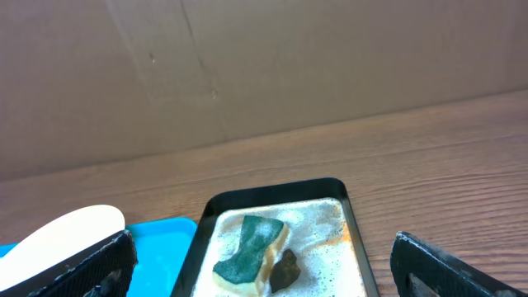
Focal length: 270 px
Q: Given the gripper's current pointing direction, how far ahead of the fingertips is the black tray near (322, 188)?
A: Approx. 23.6 cm
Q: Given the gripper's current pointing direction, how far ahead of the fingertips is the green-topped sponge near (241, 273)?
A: Approx. 11.6 cm
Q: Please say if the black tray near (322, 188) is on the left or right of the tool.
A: Right
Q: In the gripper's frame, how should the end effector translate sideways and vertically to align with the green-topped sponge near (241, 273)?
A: 2.1 cm to the left / 15.1 cm down
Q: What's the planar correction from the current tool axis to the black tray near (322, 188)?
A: 8.0 cm to the right / 13.0 cm down
